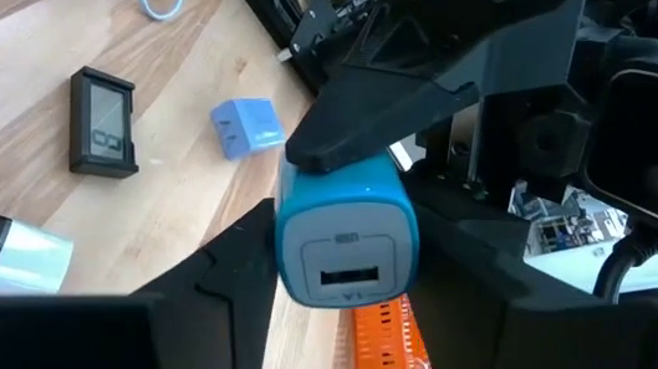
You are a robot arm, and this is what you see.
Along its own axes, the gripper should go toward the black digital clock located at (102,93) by 13.2 cm to the left and 0.0 cm up.
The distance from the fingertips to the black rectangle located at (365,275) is 2.4 cm.
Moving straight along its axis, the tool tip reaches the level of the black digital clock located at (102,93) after 14.5 cm.
